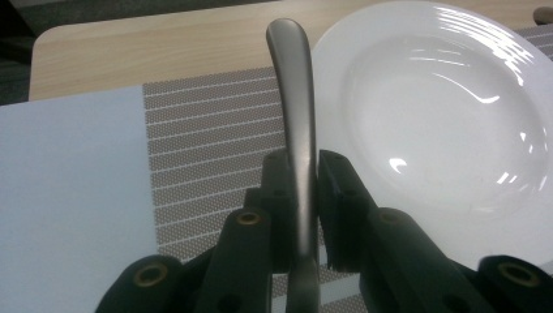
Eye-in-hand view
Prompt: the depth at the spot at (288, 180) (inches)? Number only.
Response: 3.4

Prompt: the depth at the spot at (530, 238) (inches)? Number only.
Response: 6.6

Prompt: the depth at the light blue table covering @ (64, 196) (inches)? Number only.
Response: 7.2

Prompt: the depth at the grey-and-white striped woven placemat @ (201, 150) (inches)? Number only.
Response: 8.0

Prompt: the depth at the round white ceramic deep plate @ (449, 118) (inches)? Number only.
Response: 8.8

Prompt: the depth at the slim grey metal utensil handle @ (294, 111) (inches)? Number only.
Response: 3.8

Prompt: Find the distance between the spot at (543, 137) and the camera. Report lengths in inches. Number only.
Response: 8.0

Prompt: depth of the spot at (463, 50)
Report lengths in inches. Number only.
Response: 9.0

